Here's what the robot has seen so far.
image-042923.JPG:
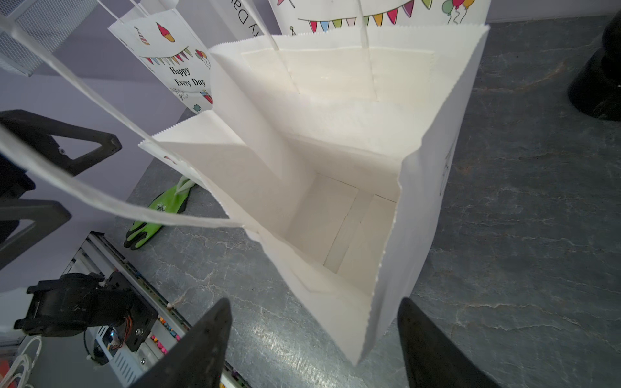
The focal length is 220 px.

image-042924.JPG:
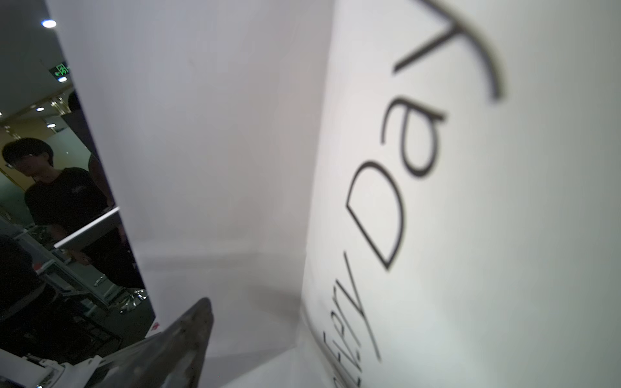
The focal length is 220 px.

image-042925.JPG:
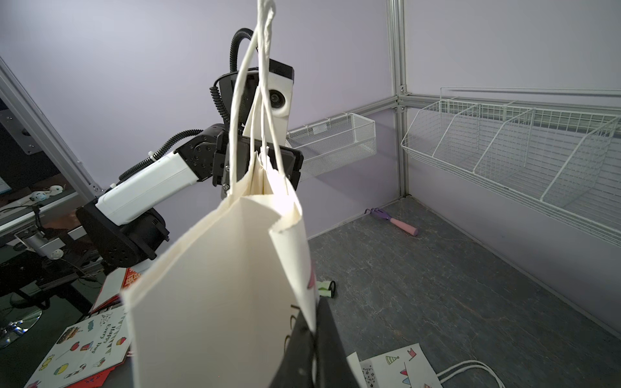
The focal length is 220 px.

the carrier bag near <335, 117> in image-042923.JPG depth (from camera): 21.0 centimetres
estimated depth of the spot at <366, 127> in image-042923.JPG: 20.3 centimetres
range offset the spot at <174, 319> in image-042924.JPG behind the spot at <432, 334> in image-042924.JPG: 5.9 centimetres
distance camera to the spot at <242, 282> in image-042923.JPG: 39.7 centimetres
